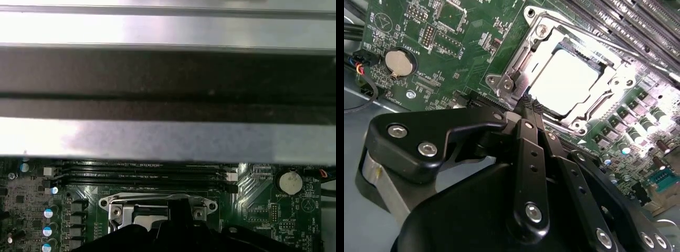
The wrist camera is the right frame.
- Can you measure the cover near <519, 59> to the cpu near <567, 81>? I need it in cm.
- 3.9 centimetres.
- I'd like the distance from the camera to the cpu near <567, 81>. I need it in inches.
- 6.1 inches.
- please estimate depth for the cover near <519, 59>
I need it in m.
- 0.150 metres.
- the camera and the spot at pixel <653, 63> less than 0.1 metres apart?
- No.
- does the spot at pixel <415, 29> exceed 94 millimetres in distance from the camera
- Yes.
